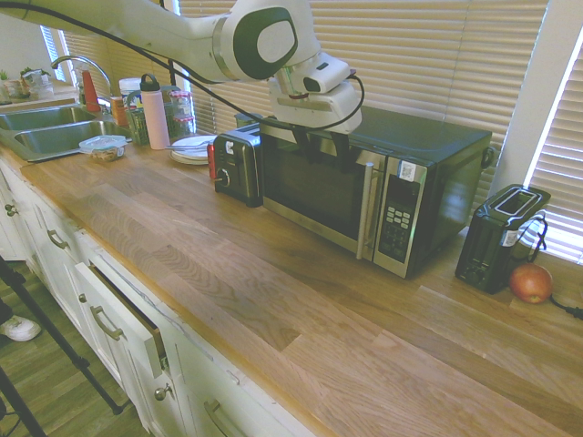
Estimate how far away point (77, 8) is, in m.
0.34
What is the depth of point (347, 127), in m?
0.58
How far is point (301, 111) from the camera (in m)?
0.65
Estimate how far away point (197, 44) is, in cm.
53.0
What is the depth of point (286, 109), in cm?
68.2
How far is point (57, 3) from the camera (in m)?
0.33
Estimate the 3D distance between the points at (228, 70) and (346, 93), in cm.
18.4
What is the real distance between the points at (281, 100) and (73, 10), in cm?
39.0
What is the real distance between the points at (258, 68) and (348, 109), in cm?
15.9
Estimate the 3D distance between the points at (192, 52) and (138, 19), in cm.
8.9
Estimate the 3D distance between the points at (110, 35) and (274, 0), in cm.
22.2
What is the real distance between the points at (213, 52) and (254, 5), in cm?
8.4
